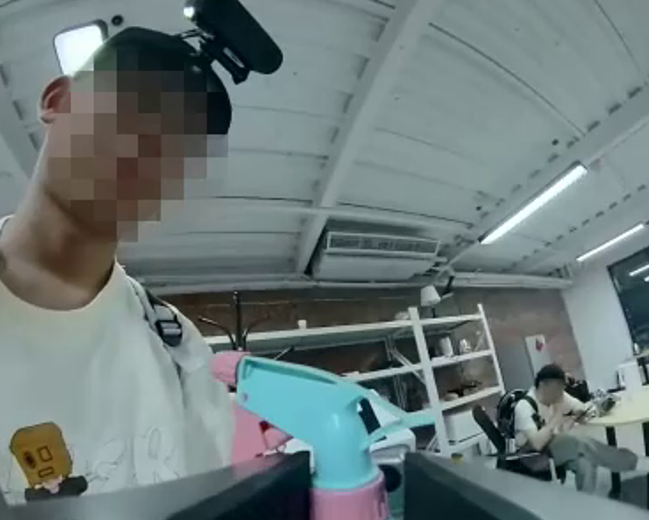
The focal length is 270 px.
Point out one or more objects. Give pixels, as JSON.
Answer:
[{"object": "collar", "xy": [354, 512]}]

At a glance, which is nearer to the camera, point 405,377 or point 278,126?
point 278,126

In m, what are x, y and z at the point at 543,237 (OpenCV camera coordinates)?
(3.438, -0.533, 3.511)

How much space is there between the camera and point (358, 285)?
10.984 feet

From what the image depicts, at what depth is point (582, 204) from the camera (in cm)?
272.8

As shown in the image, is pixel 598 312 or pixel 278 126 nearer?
pixel 278 126

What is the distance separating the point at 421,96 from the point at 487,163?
1.015m

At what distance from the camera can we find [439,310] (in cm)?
297.7

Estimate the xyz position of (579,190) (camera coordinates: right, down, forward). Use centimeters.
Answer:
(301.8, -105.3, 247.6)

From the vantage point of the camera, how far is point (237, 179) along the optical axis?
214.5 cm

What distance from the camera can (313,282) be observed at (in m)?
3.197

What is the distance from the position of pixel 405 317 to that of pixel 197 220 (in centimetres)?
225.3

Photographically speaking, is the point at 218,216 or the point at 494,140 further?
the point at 218,216

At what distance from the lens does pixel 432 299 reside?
2.741 m

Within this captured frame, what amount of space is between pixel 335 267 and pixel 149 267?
7.144ft

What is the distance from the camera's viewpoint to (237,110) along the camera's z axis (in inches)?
64.71

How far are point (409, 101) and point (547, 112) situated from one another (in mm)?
1179

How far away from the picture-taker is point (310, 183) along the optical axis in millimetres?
2308
